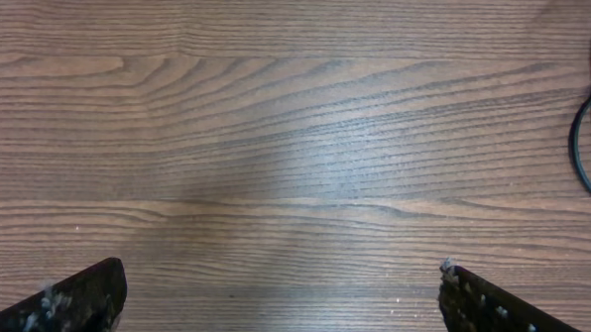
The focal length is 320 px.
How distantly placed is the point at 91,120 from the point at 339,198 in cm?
22.4

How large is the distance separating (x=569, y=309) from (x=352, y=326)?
0.18 meters

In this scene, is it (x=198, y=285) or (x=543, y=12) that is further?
(x=543, y=12)

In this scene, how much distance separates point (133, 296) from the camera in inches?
10.44

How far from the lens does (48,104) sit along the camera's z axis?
273mm

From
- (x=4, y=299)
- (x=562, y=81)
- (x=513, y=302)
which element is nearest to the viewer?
(x=513, y=302)

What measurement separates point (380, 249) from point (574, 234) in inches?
6.67

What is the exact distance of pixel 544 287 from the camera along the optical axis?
277 mm

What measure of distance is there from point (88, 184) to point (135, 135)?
58mm

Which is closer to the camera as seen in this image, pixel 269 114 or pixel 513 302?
pixel 513 302

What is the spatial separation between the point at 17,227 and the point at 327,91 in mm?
289

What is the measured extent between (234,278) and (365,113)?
180 millimetres

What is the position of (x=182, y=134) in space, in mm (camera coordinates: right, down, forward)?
(-97, -27, 275)

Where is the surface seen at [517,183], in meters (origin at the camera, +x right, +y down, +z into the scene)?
(0.192, 0.015, 0.281)

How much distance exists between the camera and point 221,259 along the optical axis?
269 mm

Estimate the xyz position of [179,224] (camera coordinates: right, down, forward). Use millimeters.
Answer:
(-98, 49, 270)

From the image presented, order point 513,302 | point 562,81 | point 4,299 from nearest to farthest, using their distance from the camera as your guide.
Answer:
point 513,302 → point 4,299 → point 562,81

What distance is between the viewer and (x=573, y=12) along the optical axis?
0.959 feet

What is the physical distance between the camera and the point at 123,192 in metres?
0.27

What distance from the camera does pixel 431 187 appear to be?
279mm

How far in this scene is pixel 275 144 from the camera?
0.28 meters

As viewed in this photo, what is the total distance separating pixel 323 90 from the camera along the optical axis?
281 millimetres
